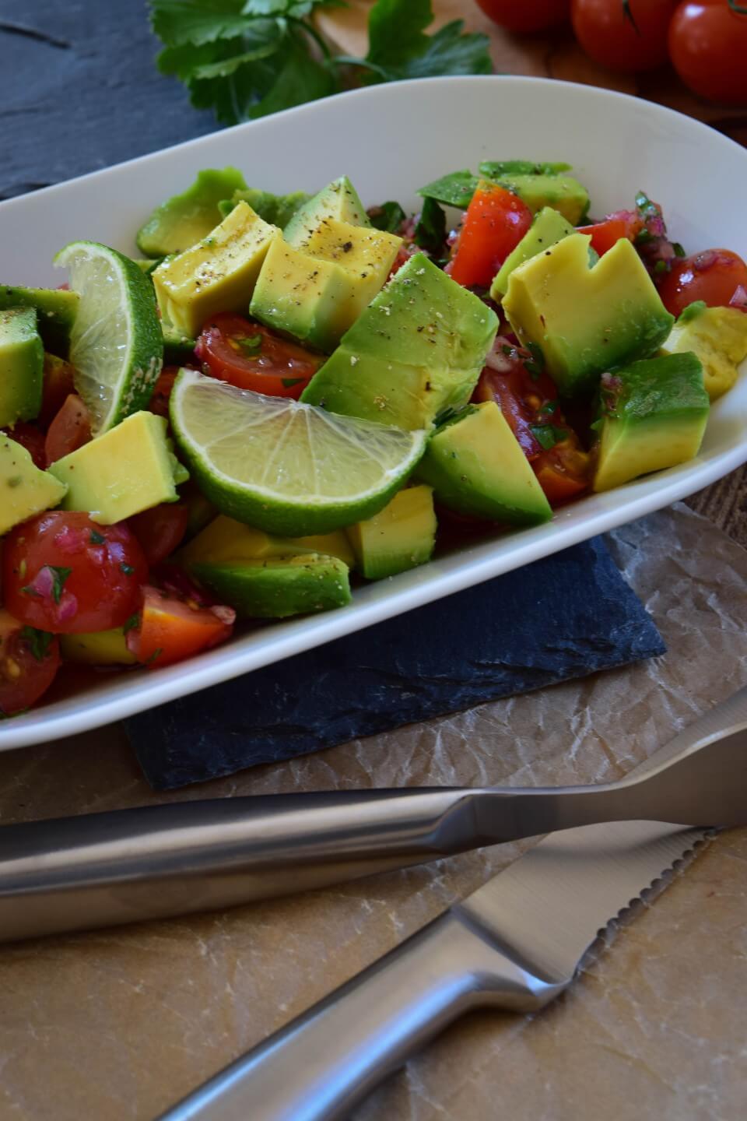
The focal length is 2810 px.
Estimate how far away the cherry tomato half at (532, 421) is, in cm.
56.7
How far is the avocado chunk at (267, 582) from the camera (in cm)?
53.7
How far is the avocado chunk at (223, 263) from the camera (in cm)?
57.0
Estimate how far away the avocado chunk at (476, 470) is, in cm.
54.9
